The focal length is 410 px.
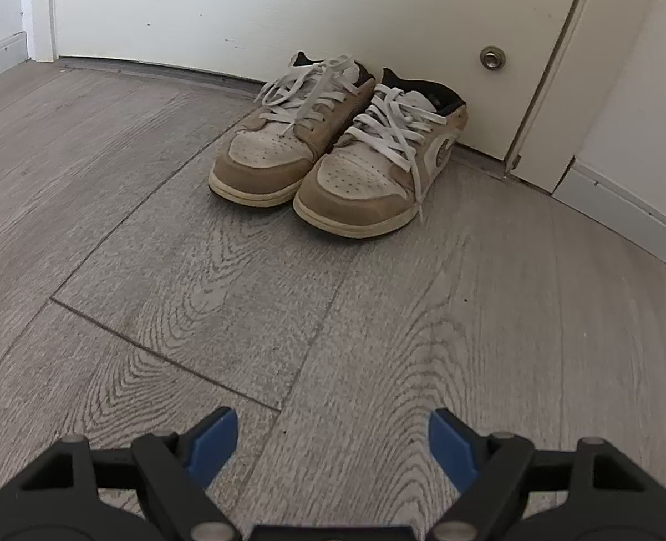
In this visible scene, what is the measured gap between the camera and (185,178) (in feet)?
1.23

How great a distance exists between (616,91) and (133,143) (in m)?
0.54

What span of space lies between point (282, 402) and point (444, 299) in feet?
0.50

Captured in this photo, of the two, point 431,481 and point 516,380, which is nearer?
point 431,481

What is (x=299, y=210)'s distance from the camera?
1.077 feet

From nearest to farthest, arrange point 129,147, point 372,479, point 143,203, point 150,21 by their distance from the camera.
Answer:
point 372,479 → point 143,203 → point 129,147 → point 150,21

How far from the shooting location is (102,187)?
351 millimetres

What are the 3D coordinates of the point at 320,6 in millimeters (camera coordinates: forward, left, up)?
(432, 16, 317)

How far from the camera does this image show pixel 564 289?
35.8cm

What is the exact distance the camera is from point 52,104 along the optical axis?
1.516ft

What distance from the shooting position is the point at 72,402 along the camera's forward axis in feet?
0.70

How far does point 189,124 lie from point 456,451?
0.45 metres

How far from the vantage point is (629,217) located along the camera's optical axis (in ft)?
1.46

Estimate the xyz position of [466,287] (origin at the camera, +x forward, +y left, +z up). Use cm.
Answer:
(33.4, -10.9, -1.3)

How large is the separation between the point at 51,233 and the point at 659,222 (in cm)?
68.1

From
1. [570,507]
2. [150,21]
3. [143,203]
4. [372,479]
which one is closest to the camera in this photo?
[570,507]

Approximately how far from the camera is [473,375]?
277 millimetres

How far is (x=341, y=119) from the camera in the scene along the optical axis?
369 millimetres

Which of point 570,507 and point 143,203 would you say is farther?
point 143,203

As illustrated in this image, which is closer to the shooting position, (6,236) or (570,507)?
(570,507)

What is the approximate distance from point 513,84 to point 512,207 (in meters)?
0.14

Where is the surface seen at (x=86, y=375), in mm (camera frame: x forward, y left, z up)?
(228, 157, -63)

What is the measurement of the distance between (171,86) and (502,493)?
59.6cm
